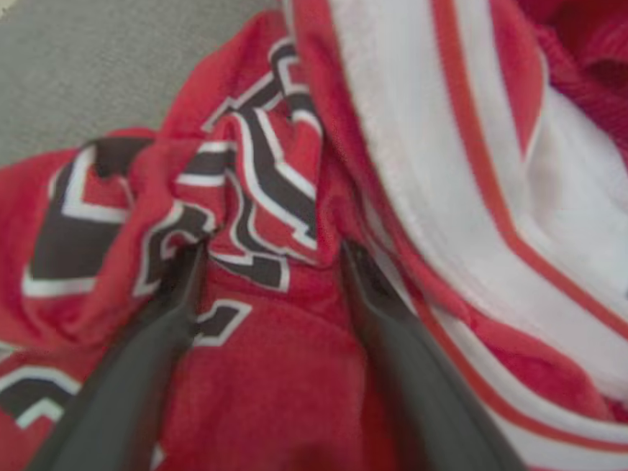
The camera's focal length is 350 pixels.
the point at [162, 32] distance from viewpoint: 130 millimeters
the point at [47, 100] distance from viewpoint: 120 millimeters
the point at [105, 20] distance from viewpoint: 129 millimeters
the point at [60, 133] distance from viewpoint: 117 millimeters
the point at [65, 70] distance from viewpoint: 123 millimeters
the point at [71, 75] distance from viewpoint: 123 millimeters
